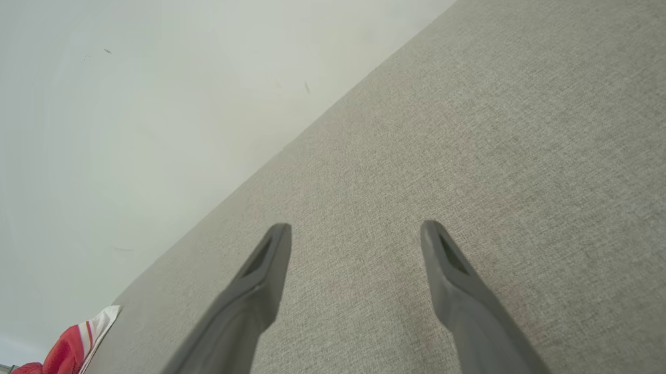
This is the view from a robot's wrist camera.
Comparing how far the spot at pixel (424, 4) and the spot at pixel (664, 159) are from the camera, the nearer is the spot at pixel (664, 159).
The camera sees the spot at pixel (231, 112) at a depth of 24 inches.
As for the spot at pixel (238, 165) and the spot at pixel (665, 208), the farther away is the spot at pixel (238, 165).
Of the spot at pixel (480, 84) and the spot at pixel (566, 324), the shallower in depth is the spot at pixel (566, 324).
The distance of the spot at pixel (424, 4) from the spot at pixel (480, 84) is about 14 inches.
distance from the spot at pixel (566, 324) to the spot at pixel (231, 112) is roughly 23 inches
